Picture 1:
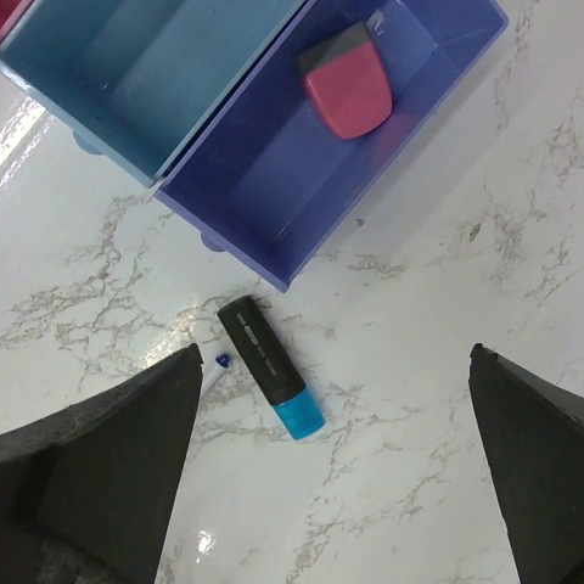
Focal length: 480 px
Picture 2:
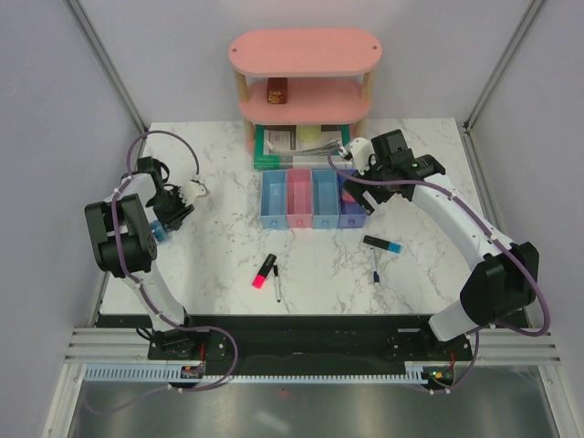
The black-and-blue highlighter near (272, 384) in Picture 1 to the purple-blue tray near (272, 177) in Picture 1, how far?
~13.1 centimetres
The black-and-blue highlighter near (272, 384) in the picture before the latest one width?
~2.6 centimetres
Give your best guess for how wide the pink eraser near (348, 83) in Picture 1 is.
~4.4 centimetres
